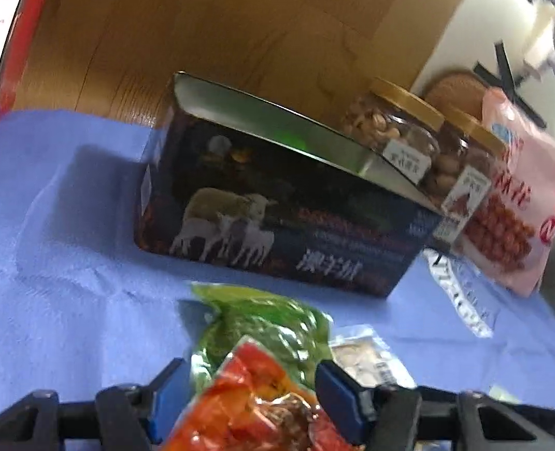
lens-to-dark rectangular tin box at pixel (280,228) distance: 23.2 cm
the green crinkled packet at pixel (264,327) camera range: 16.9 cm
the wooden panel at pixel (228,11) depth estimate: 34.4 cm
